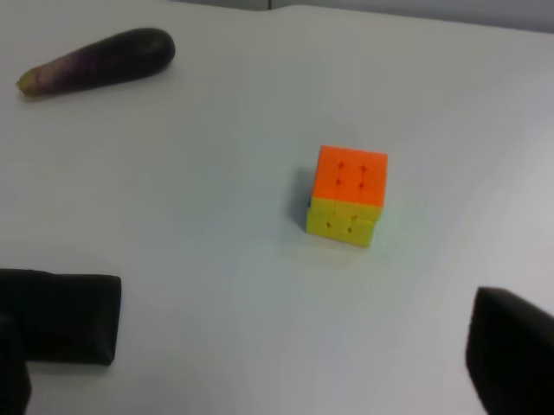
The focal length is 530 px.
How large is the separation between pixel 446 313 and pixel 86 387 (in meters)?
0.257

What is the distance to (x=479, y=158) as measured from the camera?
1.541 feet

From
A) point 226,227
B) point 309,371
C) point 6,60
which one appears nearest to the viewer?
point 309,371

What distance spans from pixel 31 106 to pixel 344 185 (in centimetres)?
32.3

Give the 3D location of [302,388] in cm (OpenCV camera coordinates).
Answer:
(1.4, 11.5, 35.9)

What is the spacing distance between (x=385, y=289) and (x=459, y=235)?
0.079 meters

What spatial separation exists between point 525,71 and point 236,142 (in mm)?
296

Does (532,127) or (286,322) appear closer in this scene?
(286,322)

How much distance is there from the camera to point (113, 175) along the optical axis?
467mm

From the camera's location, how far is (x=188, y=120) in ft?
1.649

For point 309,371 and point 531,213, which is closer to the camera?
point 309,371

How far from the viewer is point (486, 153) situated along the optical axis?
47.3 centimetres

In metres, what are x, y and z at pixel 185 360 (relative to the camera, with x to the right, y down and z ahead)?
(-0.067, 0.099, 0.372)

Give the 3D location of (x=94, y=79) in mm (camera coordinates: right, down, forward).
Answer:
(-179, -133, 512)

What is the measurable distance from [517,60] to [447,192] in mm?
191

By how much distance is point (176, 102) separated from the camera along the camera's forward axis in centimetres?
51.6

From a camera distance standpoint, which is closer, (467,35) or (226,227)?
(226,227)

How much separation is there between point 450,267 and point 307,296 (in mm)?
112

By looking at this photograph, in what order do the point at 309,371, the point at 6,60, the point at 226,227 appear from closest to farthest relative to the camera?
the point at 309,371 → the point at 226,227 → the point at 6,60

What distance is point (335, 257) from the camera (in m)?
0.417

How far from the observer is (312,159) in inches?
18.62

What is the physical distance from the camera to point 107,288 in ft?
1.261

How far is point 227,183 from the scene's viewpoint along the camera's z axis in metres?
0.460
